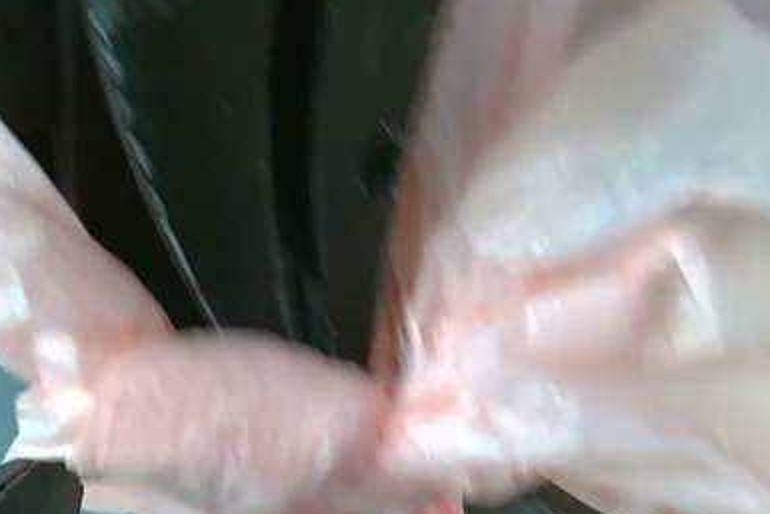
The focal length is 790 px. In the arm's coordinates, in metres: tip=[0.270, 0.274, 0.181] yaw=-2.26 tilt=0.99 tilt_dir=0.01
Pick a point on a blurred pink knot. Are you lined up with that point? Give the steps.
Blurred pink knot: pixel (221, 427)
Spot straight below the gripper: (267, 457)
Gap right in the picture ≈ 0.019 m (measured parallel to the ground, though from here the point appears left of the landing spot)
Gap up in the picture ≈ 0.016 m
Picture right, in the arm's axes = (cos(yaw), sin(yaw)) = (cos(-2.26), sin(-2.26)) = (-0.636, -0.772)
Picture up, in the arm's axes = (-sin(yaw), cos(yaw)) = (0.772, -0.636)
Move = gap right × picture right + gap up × picture up = 0.019 × (-0.636, -0.772) + 0.016 × (0.772, -0.636) = (0.000, -0.025) m
New position = tip + move = (0.270, 0.274) + (0.000, -0.025) = (0.270, 0.249) m
Distance to move = √(0.000² + (-0.025)²) = 0.025 m
Lined up (within 0.02 m)? 0.025 ≥ 0.02, so no
